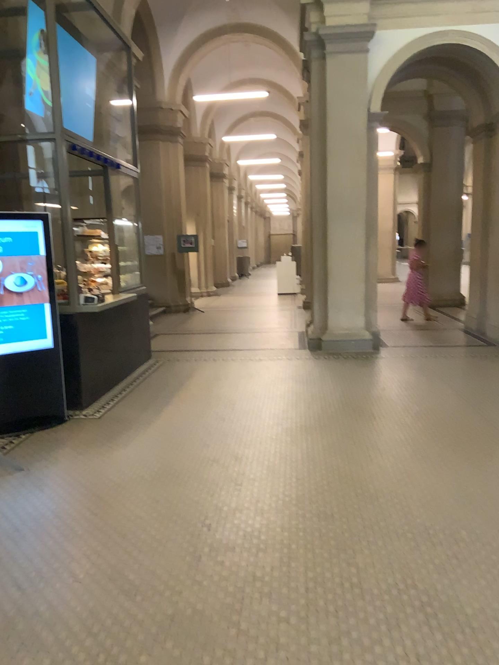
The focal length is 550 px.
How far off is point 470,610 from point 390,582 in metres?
0.34

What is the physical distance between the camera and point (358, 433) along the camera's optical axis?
14.2ft

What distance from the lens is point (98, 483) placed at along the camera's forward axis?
11.7 ft

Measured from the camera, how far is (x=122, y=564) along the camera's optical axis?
104 inches

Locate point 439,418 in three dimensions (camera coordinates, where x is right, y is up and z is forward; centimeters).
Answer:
(156, -73, 459)

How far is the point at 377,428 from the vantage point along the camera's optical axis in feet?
14.5

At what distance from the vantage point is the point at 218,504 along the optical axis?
323 cm

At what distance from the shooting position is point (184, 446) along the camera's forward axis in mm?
4176

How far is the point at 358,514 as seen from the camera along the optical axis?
3.05 metres

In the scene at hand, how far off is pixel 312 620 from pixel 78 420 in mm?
3248

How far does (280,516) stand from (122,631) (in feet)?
3.64

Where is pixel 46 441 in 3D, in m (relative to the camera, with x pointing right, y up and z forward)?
(-1.61, -0.88, 4.39)

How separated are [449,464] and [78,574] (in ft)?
7.90

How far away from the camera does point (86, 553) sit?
274 centimetres

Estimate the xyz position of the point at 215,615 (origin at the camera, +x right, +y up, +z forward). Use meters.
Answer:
(-0.14, -1.16, 2.25)

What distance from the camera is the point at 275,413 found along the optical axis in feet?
16.1

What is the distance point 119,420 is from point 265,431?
4.32 feet
